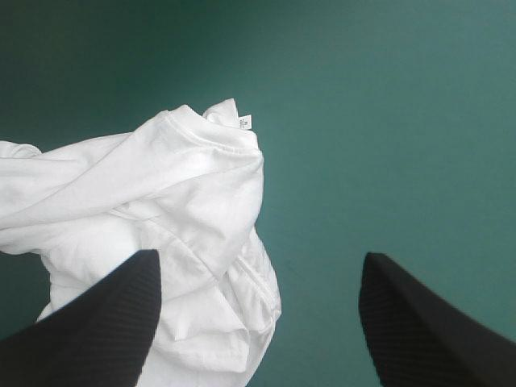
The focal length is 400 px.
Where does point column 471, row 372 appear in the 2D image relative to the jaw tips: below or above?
below
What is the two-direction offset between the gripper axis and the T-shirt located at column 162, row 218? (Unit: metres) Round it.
0.09 metres to the left, 0.09 metres down
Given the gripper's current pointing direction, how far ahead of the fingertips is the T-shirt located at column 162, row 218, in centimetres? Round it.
roughly 21 centimetres
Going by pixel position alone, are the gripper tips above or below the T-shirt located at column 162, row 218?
below
